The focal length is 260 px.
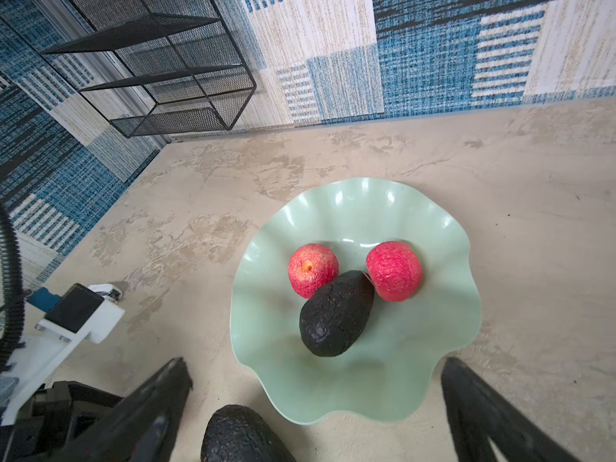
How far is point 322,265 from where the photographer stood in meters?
0.27

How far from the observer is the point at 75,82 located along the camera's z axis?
23.96 inches

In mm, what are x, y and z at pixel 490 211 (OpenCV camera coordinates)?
(209, -21, 291)

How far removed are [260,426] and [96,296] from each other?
17.5 centimetres

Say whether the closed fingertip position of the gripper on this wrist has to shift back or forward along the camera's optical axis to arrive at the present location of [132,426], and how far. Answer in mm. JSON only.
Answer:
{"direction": "back", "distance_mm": 25}

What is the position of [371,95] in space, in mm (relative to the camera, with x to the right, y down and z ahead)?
(118, -235, 475)

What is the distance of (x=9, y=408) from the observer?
18.6 centimetres

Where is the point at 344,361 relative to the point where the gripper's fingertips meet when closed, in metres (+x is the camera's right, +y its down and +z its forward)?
(0.033, 0.067, 0.154)

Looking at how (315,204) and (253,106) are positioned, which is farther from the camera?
(253,106)

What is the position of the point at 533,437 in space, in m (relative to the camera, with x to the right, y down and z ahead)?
(0.053, 0.045, 0.060)

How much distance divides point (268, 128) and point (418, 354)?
1.762 feet

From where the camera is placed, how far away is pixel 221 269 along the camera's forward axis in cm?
38.6

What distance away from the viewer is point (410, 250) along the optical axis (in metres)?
0.25

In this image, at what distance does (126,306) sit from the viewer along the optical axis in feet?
1.35

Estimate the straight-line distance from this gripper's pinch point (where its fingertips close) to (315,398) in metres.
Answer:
0.13

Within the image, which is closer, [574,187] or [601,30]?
[574,187]

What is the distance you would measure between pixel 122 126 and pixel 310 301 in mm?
599

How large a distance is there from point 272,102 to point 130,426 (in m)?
0.58

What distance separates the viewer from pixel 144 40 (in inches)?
19.38

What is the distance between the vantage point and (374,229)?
304mm

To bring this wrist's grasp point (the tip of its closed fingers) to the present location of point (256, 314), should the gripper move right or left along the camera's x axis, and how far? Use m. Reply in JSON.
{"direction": "left", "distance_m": 0.054}

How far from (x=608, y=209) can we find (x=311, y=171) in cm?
36.1

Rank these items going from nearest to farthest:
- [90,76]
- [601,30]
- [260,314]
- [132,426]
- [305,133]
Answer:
[132,426]
[260,314]
[601,30]
[305,133]
[90,76]

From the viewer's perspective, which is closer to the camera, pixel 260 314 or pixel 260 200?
pixel 260 314

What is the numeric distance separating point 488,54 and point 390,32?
14.5 centimetres

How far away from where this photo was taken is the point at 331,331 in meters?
0.22

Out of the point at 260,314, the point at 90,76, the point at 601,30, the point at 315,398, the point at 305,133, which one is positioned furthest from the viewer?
the point at 90,76
